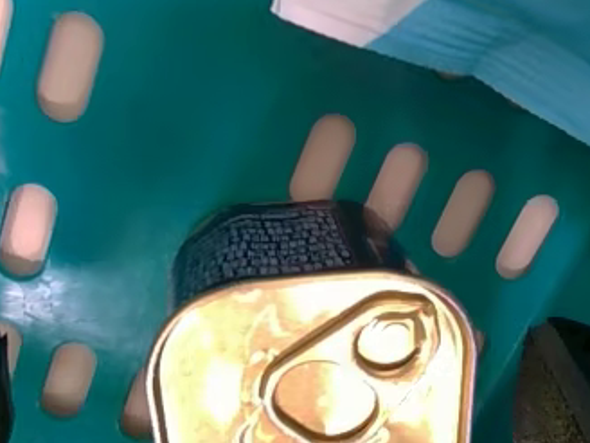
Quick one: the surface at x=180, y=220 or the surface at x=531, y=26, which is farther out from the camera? The surface at x=180, y=220
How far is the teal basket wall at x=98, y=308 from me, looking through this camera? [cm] Around 16.5 centimeters
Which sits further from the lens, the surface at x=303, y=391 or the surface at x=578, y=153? The surface at x=578, y=153
